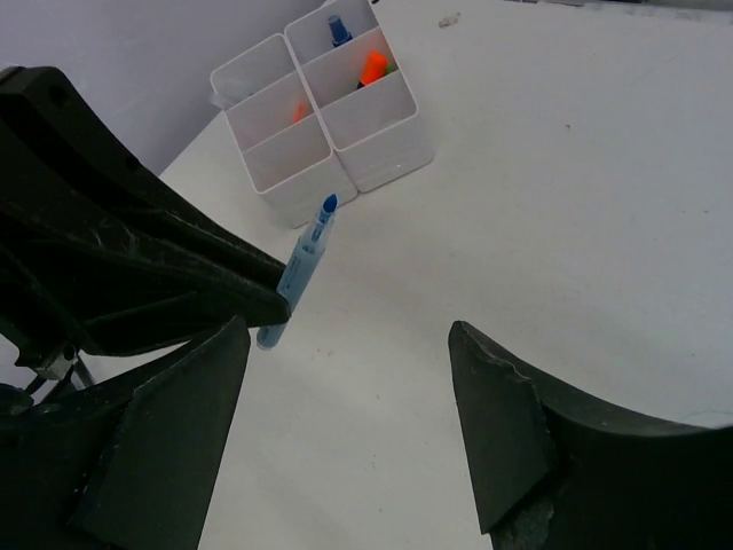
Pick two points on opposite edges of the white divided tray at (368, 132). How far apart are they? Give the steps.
True span ~ 19.2 cm
Edge pixels: (240, 149), (401, 72)
Apparent span = sqrt((401 - 240)**2 + (149 - 72)**2) = 178 px
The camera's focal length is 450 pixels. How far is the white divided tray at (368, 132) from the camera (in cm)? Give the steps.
Depth = focal length * true span / apparent span = 450 * 19.2 / 178 = 48.5 cm
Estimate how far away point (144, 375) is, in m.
0.095
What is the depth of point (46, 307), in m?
0.168
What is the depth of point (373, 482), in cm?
36.0
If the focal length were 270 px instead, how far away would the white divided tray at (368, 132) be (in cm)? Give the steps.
Depth = focal length * true span / apparent span = 270 * 19.2 / 178 = 29.1 cm
